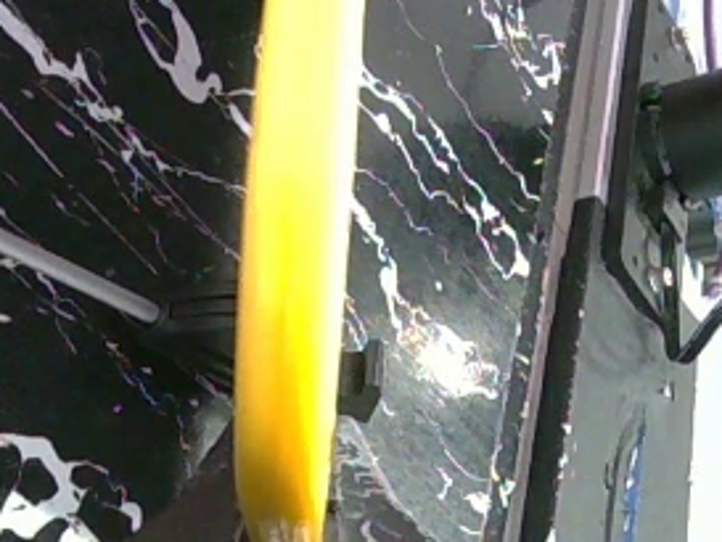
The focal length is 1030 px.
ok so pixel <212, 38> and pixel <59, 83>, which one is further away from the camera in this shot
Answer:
pixel <212, 38>
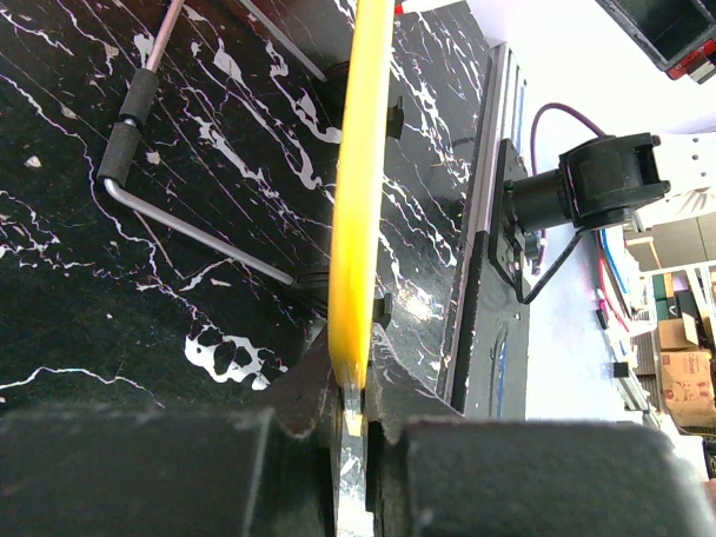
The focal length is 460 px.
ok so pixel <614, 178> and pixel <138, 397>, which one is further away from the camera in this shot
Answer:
pixel <614, 178>
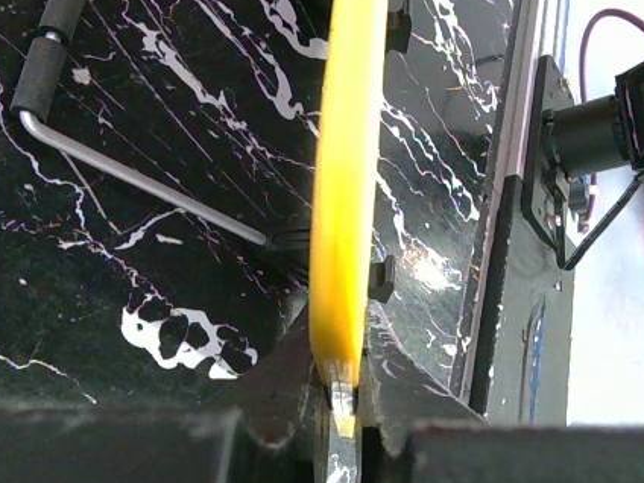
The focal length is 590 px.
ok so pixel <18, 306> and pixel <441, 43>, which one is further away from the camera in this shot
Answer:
pixel <441, 43>
